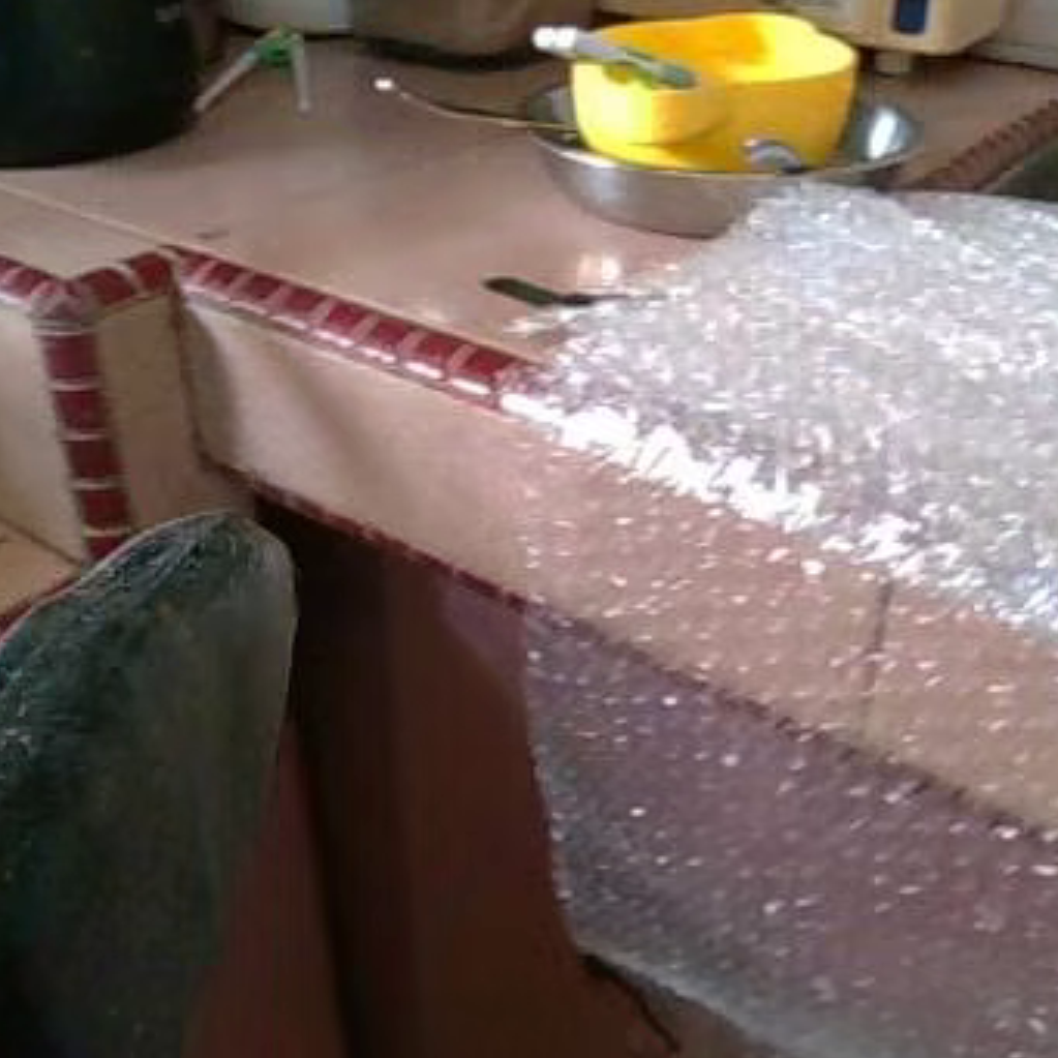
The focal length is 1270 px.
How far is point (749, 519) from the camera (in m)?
0.30
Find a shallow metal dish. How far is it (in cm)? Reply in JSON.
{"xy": [690, 206], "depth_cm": 44.1}
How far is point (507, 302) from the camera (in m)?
0.40
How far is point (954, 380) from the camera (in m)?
0.32
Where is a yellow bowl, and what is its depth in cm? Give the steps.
Position in the image: (802, 82)
Endpoints: (572, 91), (851, 91)
Apparent size = 851 - 572 = 279 px
Physical size ≈ 10.2 cm
Depth = focal length × physical size / apparent size = 1270 × 10.2 / 279 = 46.4 cm
